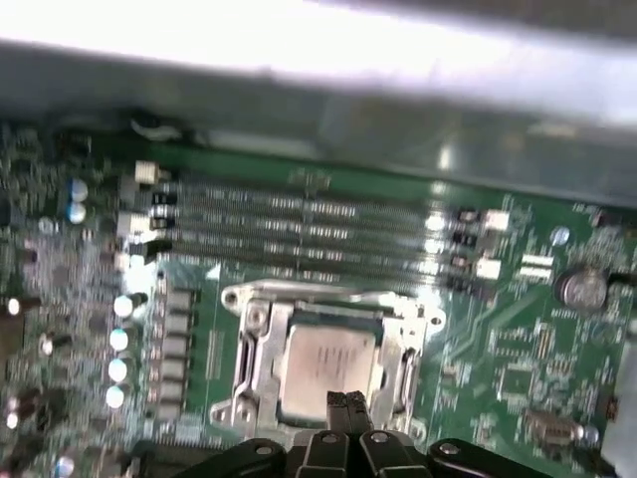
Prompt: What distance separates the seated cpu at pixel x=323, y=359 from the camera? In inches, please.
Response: 7 inches

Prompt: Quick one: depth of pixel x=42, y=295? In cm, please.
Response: 17 centimetres

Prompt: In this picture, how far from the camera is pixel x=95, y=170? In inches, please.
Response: 7 inches

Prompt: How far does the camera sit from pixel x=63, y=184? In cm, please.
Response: 17 centimetres

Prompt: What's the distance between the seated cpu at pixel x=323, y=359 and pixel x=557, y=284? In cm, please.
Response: 12 centimetres

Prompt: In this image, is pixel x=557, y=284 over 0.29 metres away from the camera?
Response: no

